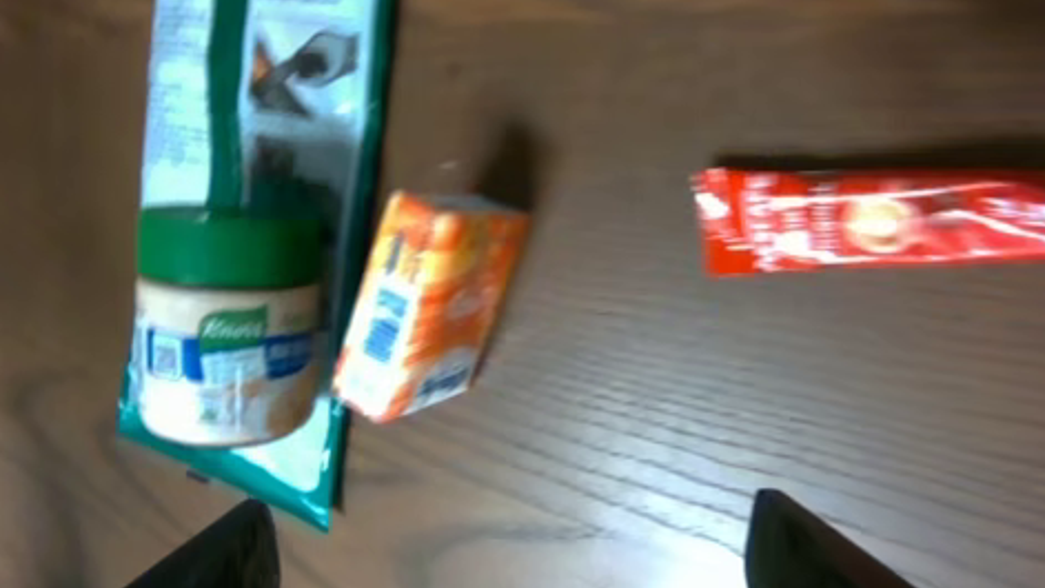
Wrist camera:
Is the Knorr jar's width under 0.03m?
no
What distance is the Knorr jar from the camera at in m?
0.247m
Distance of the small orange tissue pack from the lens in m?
0.220m
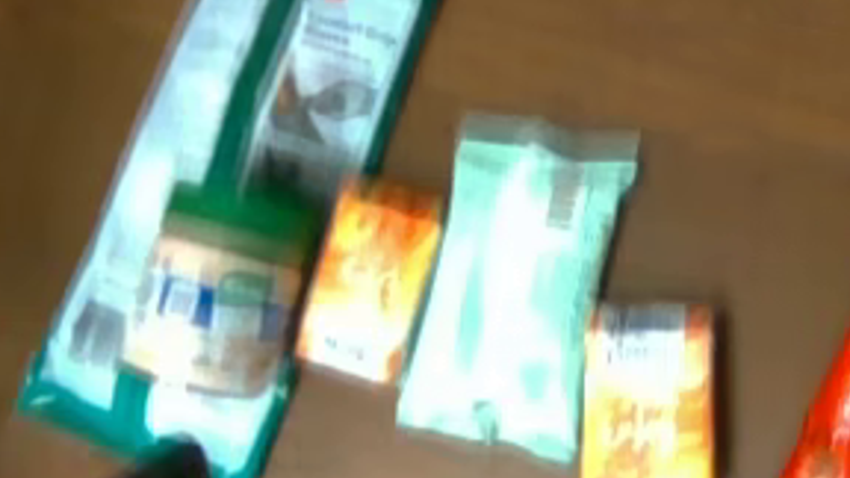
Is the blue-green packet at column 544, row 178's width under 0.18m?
yes
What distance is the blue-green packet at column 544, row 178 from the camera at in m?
0.430m
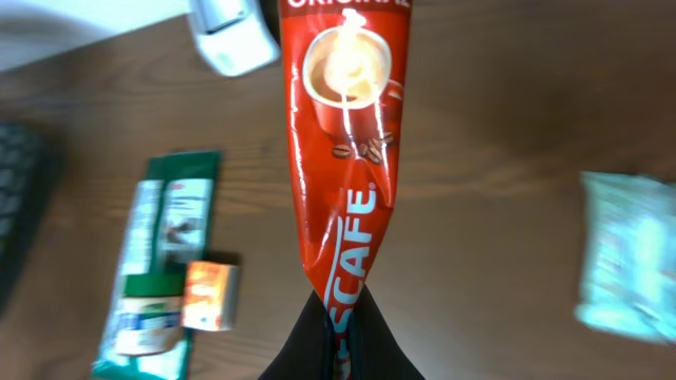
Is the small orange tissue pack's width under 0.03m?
no
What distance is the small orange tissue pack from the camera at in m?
0.390m
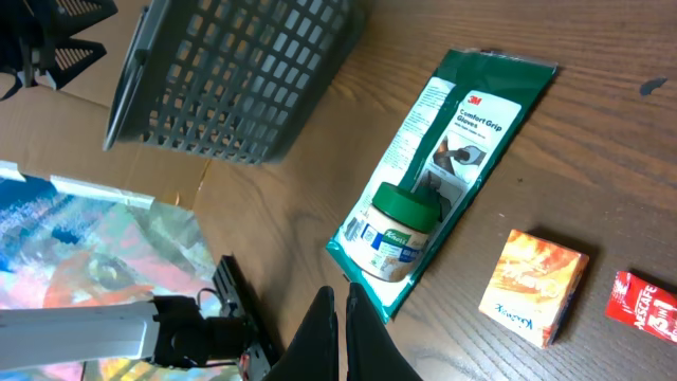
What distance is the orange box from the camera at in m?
0.257m
